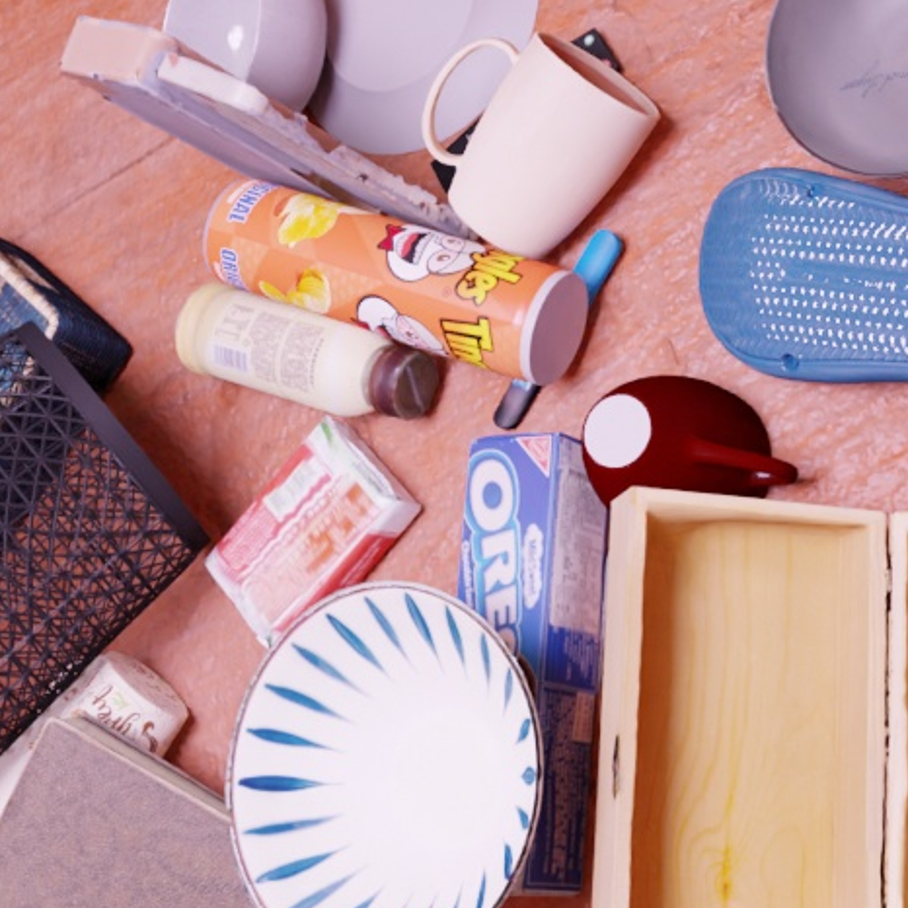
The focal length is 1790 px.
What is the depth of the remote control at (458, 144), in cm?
102.1
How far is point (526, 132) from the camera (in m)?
0.921
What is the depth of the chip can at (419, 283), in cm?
97.0
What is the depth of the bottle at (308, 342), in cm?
102.1
